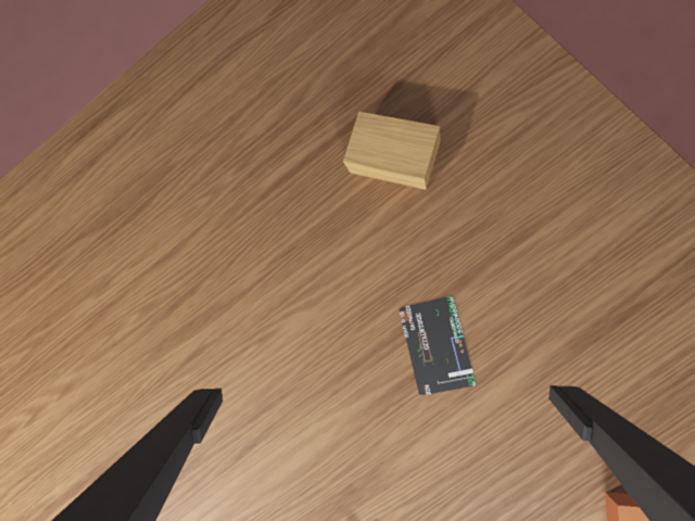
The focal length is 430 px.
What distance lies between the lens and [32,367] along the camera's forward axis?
51.8 centimetres

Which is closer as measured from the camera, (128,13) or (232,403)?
(232,403)

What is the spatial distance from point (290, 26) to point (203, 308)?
0.34 meters

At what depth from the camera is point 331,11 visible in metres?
0.50

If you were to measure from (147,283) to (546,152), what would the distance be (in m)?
0.45

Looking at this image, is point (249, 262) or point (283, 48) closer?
point (249, 262)

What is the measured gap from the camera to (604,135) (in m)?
0.41

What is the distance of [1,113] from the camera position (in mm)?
1801

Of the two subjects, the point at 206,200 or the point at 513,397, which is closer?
the point at 513,397

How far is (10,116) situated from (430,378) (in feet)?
7.02

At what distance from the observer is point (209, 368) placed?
1.525ft

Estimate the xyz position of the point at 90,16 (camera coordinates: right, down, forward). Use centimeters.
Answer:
(-105.7, -100.3, 177.1)

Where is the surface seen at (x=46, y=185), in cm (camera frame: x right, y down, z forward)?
(-39.1, -9.8, 55.9)

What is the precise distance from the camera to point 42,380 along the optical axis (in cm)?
51.2

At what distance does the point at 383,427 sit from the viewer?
41.3cm

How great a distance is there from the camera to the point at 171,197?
1.677 feet

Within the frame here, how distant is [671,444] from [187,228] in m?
0.51
